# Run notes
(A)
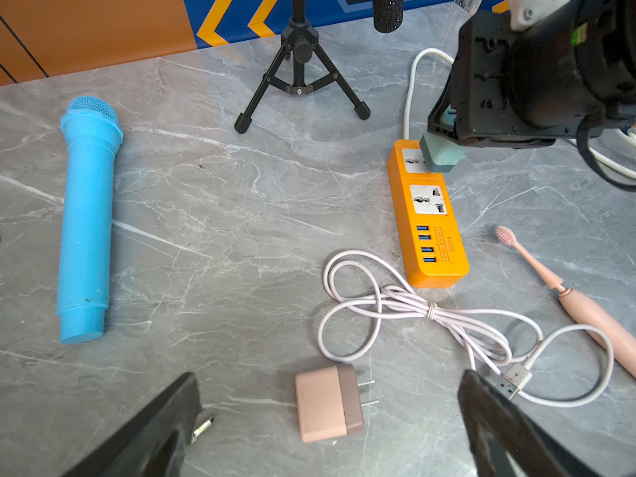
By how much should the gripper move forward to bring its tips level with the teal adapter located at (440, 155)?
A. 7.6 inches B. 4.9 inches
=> A
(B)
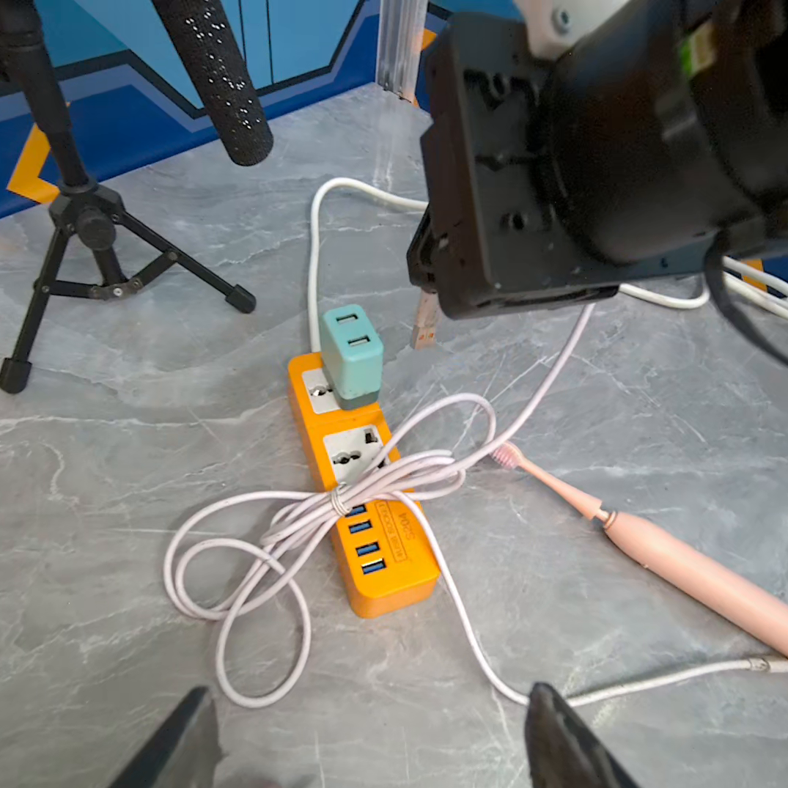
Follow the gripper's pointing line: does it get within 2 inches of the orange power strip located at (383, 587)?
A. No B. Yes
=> A
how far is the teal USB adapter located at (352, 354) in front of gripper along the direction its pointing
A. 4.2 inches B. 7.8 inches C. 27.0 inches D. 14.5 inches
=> B
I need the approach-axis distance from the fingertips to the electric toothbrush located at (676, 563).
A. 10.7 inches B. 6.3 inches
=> B
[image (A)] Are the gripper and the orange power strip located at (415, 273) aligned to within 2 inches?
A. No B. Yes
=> A
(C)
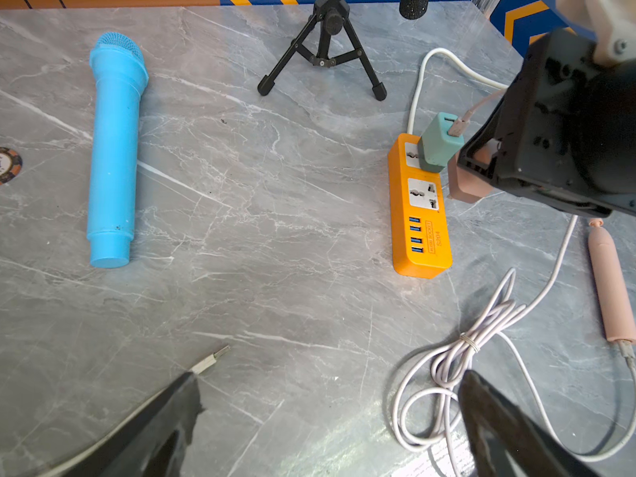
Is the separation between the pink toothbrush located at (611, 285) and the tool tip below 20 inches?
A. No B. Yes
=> B
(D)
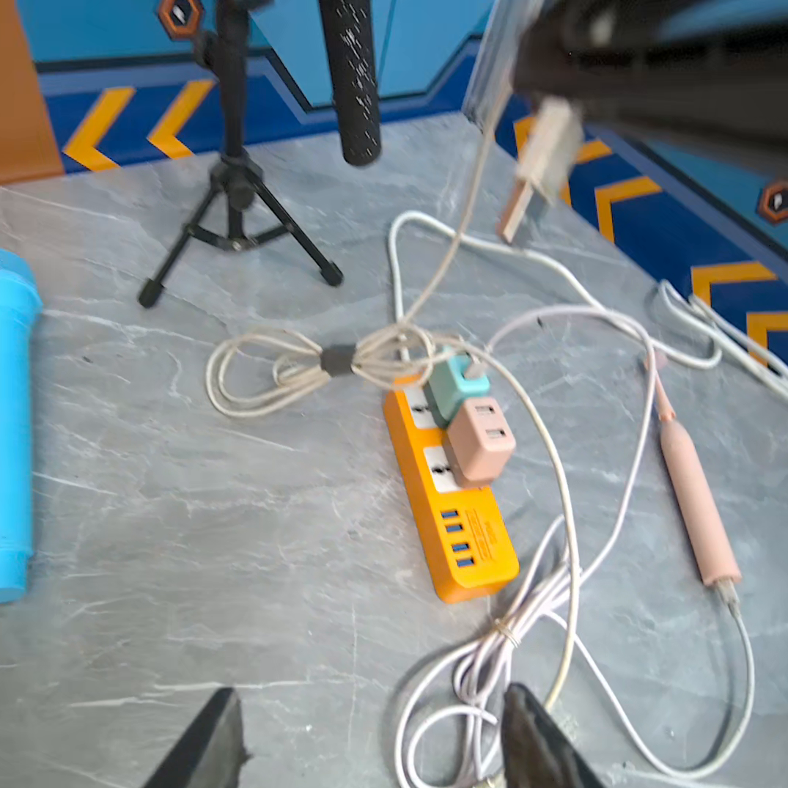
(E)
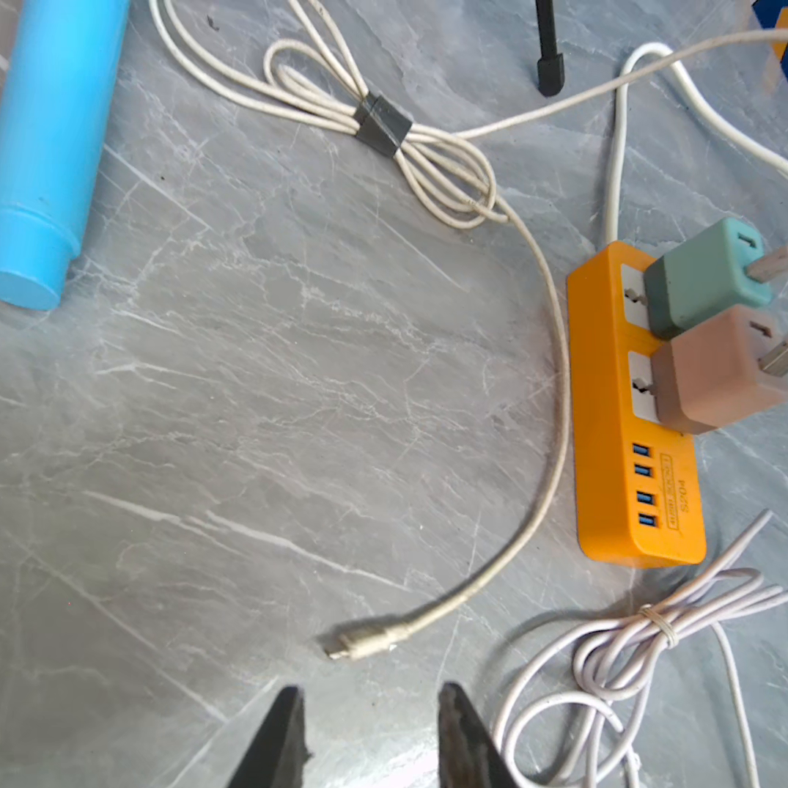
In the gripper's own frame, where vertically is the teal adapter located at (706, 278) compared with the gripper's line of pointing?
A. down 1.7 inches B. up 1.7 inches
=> B
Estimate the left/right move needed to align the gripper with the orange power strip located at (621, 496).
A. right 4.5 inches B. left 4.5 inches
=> A
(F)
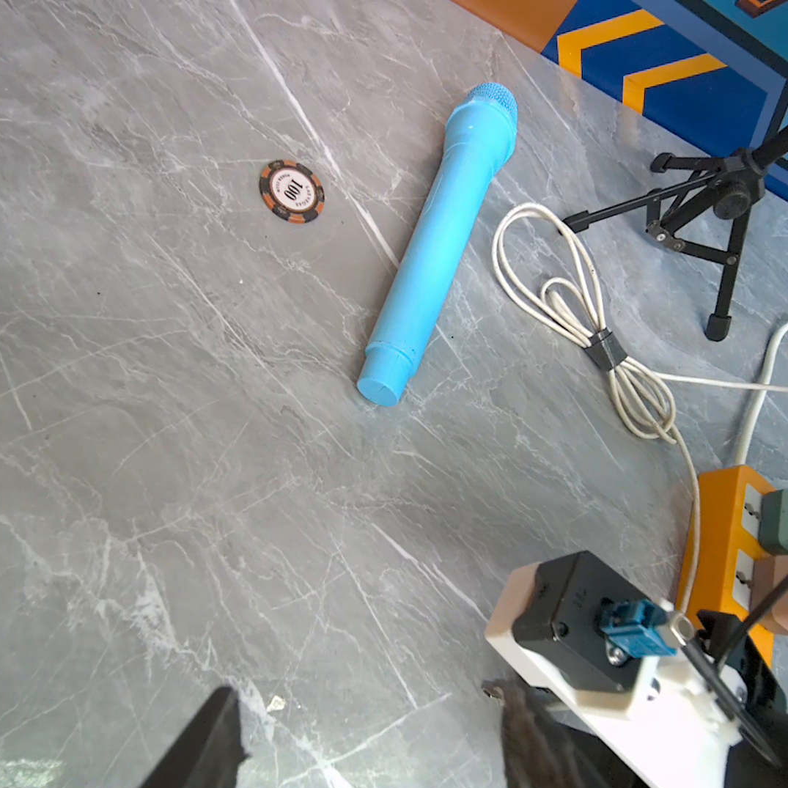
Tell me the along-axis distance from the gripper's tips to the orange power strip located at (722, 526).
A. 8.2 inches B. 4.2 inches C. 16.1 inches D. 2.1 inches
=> A
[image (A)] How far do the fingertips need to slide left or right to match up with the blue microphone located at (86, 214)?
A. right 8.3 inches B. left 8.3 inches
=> B
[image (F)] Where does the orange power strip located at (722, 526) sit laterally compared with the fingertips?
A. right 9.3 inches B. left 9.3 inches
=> A
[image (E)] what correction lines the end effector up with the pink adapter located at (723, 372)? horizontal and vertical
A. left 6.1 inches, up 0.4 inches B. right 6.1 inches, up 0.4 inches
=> B
